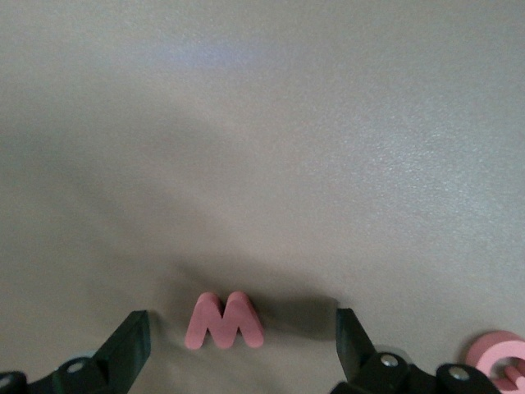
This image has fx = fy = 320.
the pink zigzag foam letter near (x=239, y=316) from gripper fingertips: 0.021 meters.
